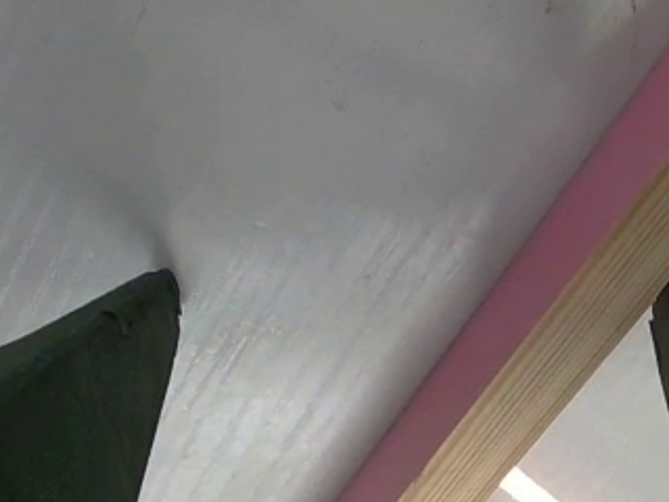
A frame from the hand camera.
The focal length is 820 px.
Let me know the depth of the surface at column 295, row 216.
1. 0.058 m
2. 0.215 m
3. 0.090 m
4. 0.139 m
4. 0.139 m
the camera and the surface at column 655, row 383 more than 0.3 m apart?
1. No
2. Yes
1. No
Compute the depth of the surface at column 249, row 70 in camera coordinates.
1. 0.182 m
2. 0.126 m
2. 0.126 m
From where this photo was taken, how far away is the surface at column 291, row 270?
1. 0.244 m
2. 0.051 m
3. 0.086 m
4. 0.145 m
4. 0.145 m
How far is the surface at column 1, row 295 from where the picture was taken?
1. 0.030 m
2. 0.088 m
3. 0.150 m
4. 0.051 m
3. 0.150 m
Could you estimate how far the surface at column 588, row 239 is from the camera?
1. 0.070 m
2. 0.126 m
2. 0.126 m
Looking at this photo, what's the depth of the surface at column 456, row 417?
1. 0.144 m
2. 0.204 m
1. 0.144 m
